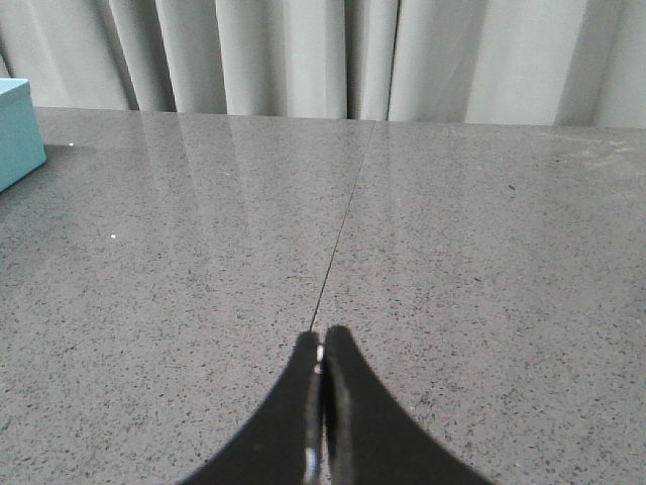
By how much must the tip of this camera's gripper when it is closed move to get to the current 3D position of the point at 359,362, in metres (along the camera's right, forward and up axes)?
(0.006, -0.022, 0.007)

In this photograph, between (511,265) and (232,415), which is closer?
(232,415)

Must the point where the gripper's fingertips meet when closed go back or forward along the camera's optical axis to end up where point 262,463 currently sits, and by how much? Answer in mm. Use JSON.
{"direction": "back", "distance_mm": 52}

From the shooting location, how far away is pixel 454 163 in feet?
1.925

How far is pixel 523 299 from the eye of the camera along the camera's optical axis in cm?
38.0

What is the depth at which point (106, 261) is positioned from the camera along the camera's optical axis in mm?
450

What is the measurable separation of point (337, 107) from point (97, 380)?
50.3cm

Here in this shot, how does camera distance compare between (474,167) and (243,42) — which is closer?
(474,167)

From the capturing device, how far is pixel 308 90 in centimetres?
71.3

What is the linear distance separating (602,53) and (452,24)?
0.187 metres

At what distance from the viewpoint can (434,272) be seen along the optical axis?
1.359 ft

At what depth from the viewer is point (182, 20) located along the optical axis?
71.4cm

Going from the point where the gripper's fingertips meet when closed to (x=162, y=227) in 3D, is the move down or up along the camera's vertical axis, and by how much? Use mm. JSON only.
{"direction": "up", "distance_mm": 36}

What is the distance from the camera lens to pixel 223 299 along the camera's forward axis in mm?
397

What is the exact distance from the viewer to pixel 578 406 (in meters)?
0.299

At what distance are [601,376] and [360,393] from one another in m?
0.295

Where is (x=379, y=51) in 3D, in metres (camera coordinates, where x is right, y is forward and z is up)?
(0.069, 0.652, 0.237)

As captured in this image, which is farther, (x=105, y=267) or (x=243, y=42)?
(x=243, y=42)

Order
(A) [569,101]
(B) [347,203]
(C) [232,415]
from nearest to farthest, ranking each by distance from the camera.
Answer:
(C) [232,415]
(B) [347,203]
(A) [569,101]

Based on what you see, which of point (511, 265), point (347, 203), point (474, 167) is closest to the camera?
point (511, 265)

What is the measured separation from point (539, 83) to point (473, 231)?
295 millimetres

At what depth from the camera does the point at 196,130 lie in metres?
0.718

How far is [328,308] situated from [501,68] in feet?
1.456

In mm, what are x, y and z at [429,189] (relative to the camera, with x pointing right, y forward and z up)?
(111, 535, 46)

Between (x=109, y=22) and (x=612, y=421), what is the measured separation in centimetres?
78.3

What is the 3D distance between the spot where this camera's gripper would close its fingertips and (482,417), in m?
0.215

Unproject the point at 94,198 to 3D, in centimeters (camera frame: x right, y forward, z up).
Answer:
(-25.9, 55.4, 3.7)
